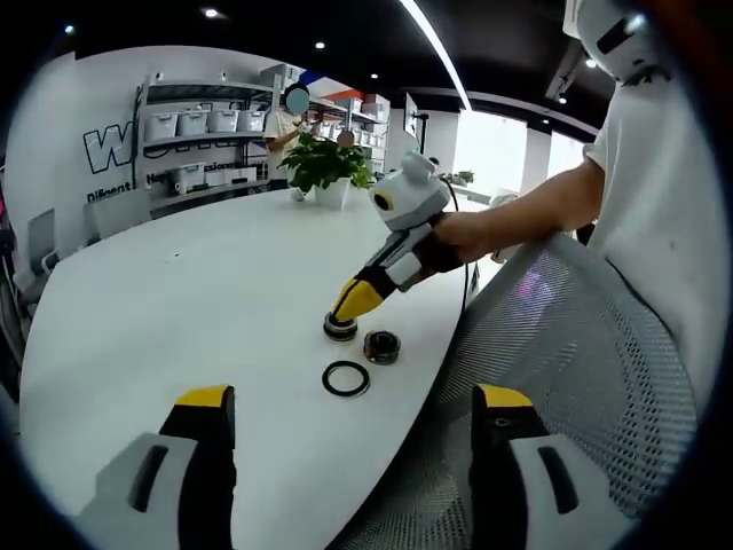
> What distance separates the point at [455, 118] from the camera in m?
approx. 4.530m
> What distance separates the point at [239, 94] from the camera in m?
approx. 1.894m
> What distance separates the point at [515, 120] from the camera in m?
approx. 3.839m
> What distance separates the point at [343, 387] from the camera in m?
approx. 0.227m
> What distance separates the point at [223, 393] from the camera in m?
approx. 0.087m
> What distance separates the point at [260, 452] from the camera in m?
approx. 0.150m
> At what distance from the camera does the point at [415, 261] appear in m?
approx. 0.233m
